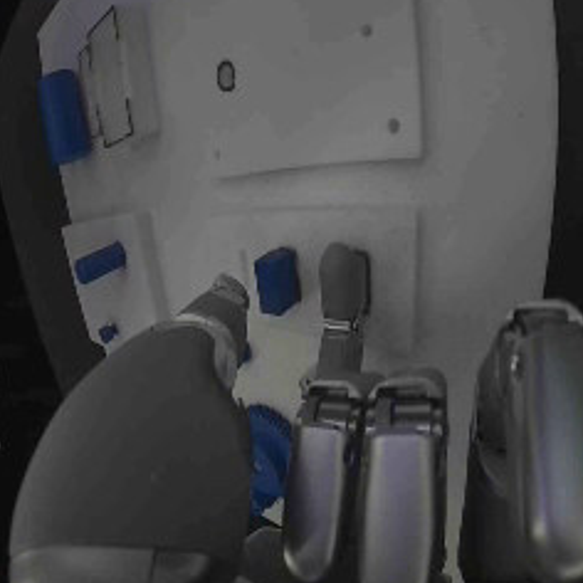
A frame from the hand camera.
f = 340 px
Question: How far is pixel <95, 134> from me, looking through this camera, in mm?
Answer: 214 millimetres

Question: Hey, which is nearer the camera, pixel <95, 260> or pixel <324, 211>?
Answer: pixel <324, 211>

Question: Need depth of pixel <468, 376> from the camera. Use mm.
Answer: 137 millimetres

